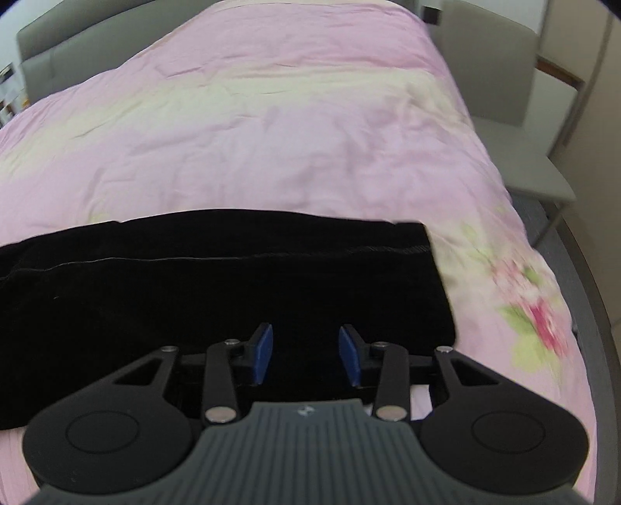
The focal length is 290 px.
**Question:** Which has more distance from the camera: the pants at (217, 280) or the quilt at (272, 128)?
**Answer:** the quilt

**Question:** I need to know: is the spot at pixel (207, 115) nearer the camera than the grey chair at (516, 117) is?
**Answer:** yes

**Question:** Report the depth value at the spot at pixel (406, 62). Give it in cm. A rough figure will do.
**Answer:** approximately 55 centimetres

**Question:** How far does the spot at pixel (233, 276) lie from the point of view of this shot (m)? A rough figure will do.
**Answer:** approximately 0.27 metres

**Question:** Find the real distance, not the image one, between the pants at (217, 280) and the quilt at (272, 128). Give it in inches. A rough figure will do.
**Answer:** approximately 10 inches

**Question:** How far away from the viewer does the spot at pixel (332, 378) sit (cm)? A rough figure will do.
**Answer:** approximately 19 centimetres

